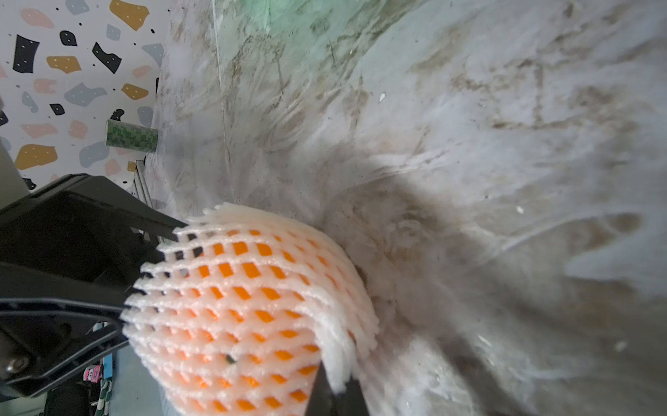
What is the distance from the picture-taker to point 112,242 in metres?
0.161

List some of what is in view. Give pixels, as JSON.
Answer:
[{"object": "white foam net", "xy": [243, 310]}]

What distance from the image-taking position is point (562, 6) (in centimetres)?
8.7

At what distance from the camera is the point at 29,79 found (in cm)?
47.3

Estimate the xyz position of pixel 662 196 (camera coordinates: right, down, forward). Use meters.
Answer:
(0.081, -0.003, 0.069)

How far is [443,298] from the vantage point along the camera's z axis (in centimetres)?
10.8

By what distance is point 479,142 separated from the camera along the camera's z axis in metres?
0.102

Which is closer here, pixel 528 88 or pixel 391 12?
pixel 528 88

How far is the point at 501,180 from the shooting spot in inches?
3.79

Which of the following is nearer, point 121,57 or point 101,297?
point 101,297

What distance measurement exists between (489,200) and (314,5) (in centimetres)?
15.7

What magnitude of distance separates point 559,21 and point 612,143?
3.9 cm

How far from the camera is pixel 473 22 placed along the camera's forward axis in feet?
0.350

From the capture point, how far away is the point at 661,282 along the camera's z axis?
6.9 cm

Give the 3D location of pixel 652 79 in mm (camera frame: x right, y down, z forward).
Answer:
(81, -31, 72)

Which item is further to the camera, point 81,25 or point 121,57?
point 121,57

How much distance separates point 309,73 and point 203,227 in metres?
0.112

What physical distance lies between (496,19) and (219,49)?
27.7cm
